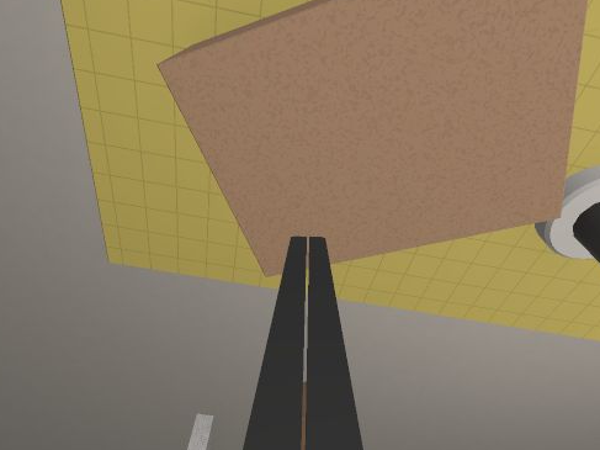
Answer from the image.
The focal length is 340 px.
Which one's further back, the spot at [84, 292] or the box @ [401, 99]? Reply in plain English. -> Ranking the spot at [84, 292] and the box @ [401, 99] by depth, the farther comes out as the spot at [84, 292].
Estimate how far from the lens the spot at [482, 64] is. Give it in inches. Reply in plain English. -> Measured from the camera, the spot at [482, 64] is 7 in away.
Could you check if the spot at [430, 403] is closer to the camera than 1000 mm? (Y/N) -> N
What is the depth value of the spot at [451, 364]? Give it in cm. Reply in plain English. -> Along the camera's viewing axis, the spot at [451, 364] is 203 cm out.
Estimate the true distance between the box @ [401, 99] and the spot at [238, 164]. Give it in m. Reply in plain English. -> The actual distance between the box @ [401, 99] and the spot at [238, 164] is close to 0.11 m.
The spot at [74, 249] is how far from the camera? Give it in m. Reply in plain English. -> The depth of the spot at [74, 249] is 1.60 m.
